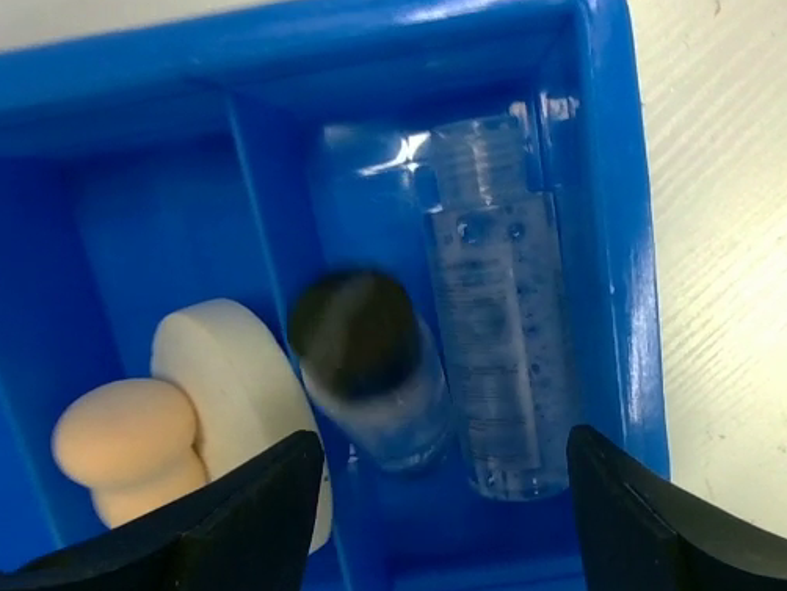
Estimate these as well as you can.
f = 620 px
Say whether the arm needs to shift left or right to align with the dark-capped cylinder at column 361, row 364. Tell me briefly. Going by the photo, left.
What is the remaining forward travel for the fingers to reach the dark-capped cylinder at column 361, row 364, in centimetres? Tell me briefly. Approx. 2.0 cm.
